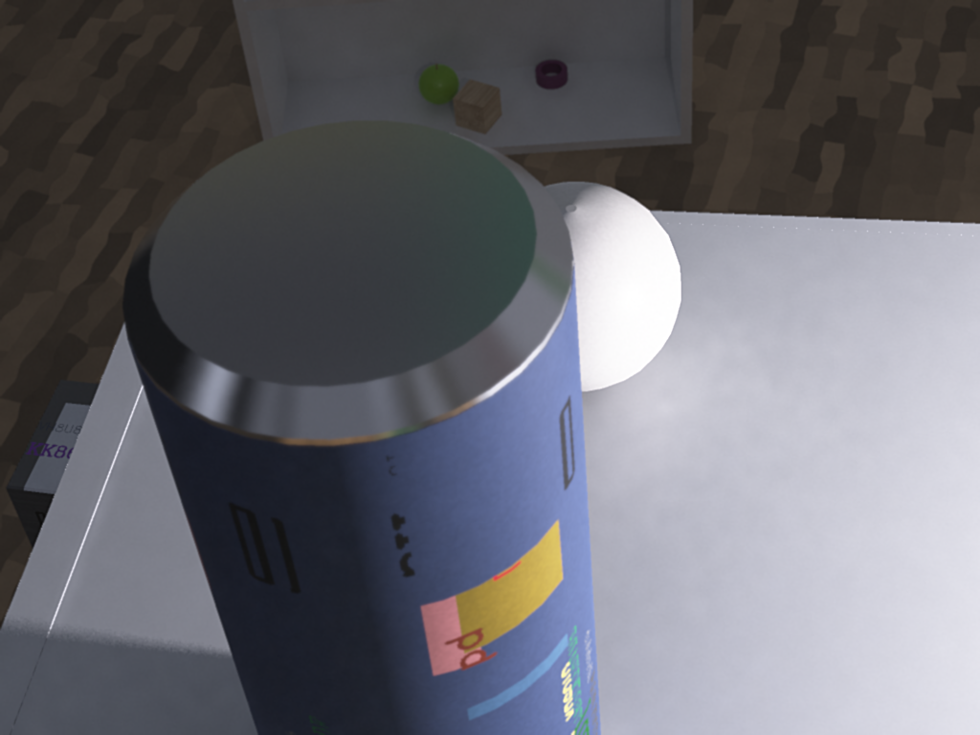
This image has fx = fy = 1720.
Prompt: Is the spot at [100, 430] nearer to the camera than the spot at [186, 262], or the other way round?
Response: Pretty sure it's the spot at [186, 262].

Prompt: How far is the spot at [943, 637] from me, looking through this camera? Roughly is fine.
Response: About 31 centimeters from the camera.

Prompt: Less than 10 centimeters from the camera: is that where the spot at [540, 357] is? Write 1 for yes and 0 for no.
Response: 0

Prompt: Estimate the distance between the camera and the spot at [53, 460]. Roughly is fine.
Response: About 60 centimeters.

